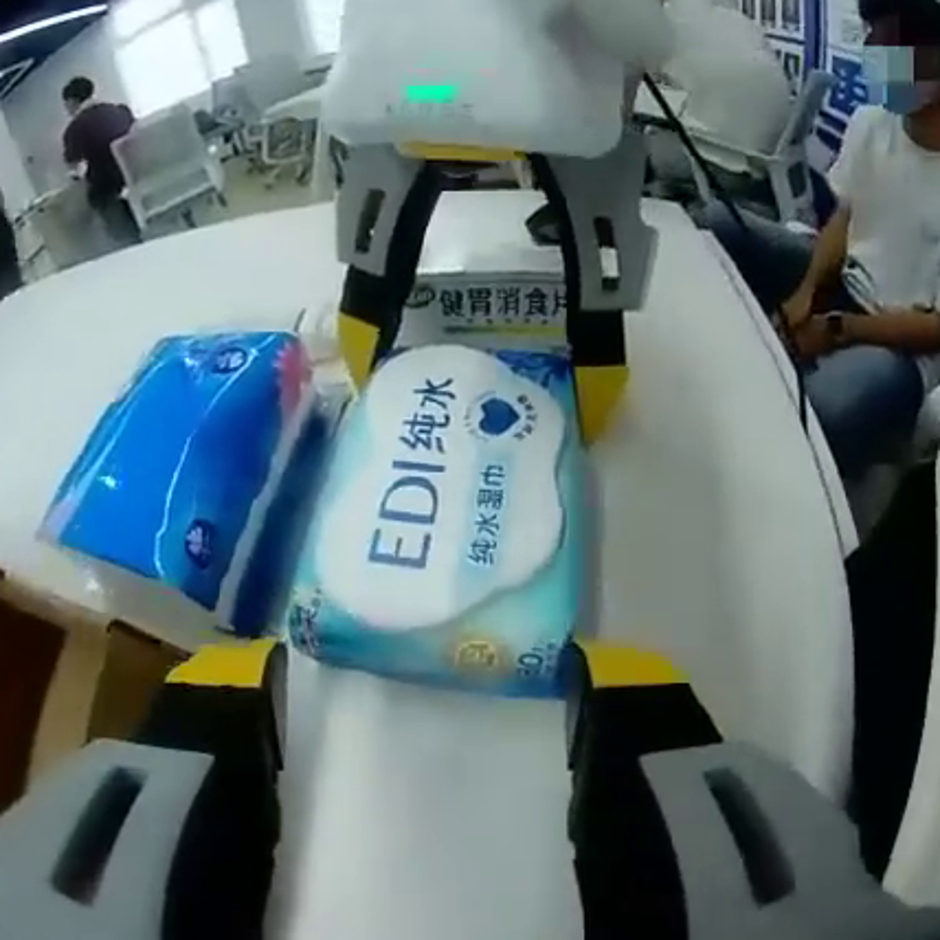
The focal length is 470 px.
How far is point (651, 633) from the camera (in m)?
0.158
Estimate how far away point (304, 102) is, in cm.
149.1
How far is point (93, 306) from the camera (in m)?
0.442
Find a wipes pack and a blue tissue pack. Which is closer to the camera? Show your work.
Wipes pack: pixel (438, 578), depth ≈ 12.8 cm
Blue tissue pack: pixel (187, 486), depth ≈ 16.0 cm
Compare the depths: 12.8 < 16.0
Answer: wipes pack
